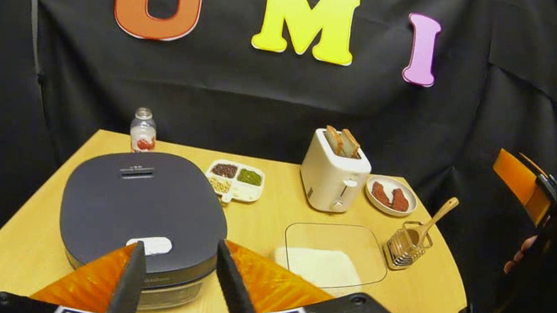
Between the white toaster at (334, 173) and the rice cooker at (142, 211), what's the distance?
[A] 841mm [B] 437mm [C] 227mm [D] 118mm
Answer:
[B]
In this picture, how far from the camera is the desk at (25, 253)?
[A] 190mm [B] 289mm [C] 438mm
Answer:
[B]
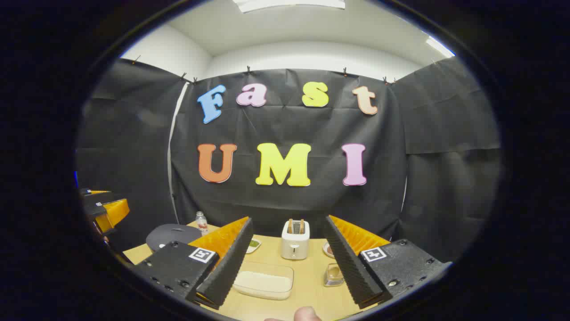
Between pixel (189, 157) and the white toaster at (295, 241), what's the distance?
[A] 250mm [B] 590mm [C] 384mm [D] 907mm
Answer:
[D]
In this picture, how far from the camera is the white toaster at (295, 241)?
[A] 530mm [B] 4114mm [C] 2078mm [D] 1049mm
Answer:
[A]
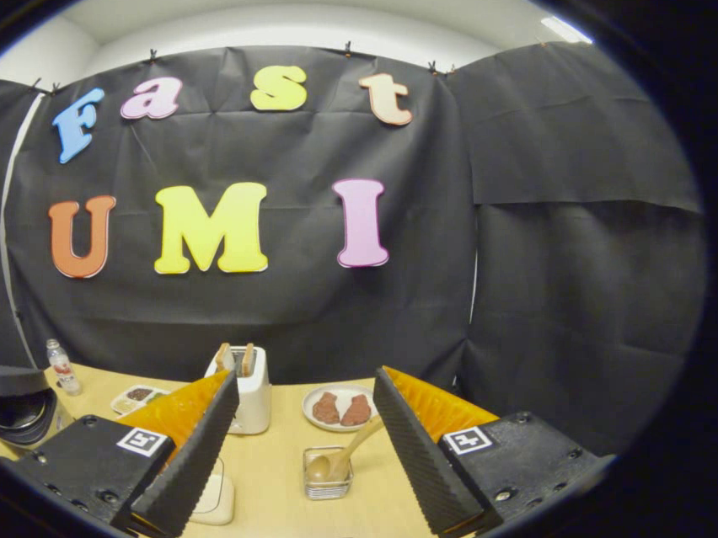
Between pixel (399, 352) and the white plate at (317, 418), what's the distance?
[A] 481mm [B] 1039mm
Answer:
[A]
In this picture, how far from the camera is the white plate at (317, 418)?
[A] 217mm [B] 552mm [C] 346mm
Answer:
[B]
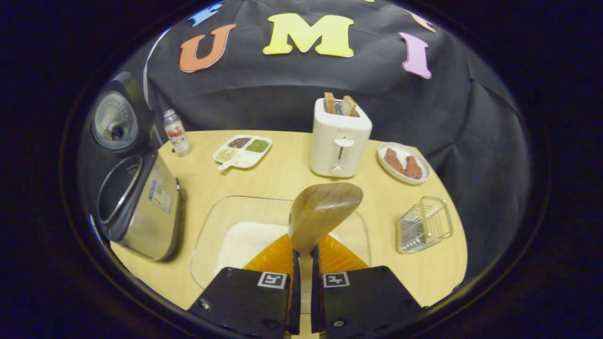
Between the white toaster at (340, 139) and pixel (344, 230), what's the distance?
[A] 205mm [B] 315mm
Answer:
[A]
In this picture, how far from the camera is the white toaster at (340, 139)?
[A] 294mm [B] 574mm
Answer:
[A]
